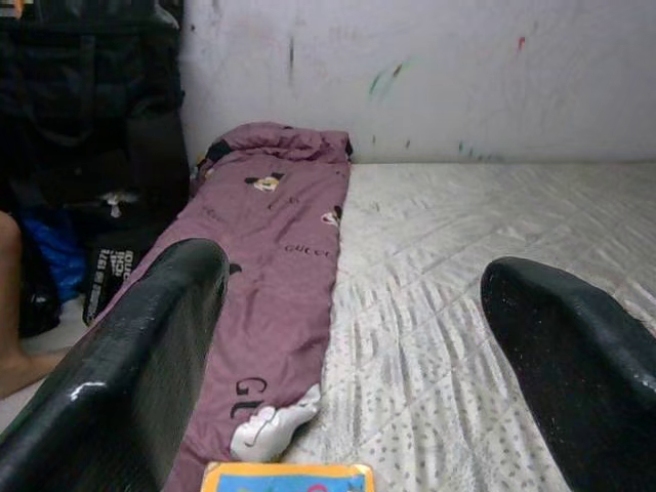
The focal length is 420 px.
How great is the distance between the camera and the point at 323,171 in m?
1.242

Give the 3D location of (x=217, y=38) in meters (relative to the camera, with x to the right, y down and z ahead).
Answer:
(-0.346, -0.625, 1.276)

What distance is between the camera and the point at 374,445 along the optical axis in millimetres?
489

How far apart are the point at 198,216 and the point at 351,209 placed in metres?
0.377

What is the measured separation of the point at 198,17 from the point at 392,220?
2.801 feet

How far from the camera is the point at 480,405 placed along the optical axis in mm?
535

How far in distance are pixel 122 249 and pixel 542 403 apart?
46.64 inches

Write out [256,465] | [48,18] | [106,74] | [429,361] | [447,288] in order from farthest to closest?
[48,18], [106,74], [447,288], [429,361], [256,465]

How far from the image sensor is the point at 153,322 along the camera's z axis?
6.5 centimetres

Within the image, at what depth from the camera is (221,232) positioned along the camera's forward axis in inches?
36.88

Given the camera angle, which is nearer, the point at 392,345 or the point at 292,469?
the point at 292,469

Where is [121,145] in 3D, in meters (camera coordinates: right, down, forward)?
(-0.533, -0.251, 1.064)

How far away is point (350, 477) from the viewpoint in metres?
0.440

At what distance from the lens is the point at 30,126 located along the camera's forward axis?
3.294 feet

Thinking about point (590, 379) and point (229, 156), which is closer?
point (590, 379)

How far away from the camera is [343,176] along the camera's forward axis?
1231 millimetres

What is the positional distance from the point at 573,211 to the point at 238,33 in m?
1.070

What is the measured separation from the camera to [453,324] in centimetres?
67.9

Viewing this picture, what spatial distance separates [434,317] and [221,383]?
35.0cm

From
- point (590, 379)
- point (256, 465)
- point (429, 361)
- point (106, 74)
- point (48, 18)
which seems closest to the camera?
point (590, 379)

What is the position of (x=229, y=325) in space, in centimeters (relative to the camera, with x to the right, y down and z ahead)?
(-16.0, 12.7, 65.8)

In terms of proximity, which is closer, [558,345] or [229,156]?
[558,345]

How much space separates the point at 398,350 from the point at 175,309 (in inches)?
23.23
